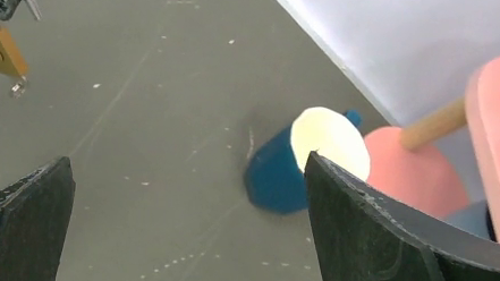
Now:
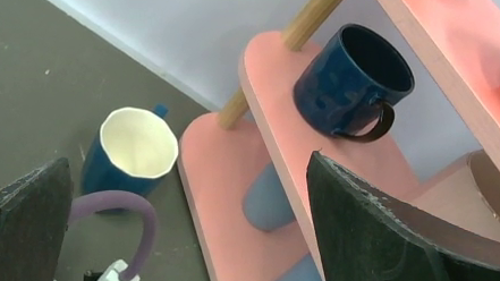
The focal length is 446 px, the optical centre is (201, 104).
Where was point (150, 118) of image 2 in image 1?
[344, 124]
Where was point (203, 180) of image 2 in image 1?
hidden
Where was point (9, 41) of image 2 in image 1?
[201, 1]
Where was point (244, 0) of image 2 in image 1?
[475, 9]
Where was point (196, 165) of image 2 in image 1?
hidden
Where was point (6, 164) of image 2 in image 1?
[178, 130]
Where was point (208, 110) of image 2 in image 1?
[387, 122]
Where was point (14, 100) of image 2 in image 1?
[196, 64]
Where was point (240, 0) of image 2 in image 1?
[470, 8]
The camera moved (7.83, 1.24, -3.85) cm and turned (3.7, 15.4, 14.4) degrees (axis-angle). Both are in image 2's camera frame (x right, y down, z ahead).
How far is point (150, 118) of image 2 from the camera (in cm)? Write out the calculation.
Same point in image 1: (344, 124)
Lens distortion: small
With the camera's turn undone = (344, 124) rotated by (-3.7, -15.4, -14.4) degrees = (225, 131)
Parallax in x = 225 − 150 = 75 px
Pixels from centre = 225 − 201 = 24 px
Depth = (focal length × move right − pixels from centre × move ahead) / parallax = (446 × 7.83 − 24 × (-3.85)) / 75 = (3492.18 − (-92.4)) / 75 = 3584.58 / 75 = 47.8 cm
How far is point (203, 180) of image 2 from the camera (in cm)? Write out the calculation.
Same point in image 1: hidden, so can't triangulate
Estimated depth ≈ 56.3 cm
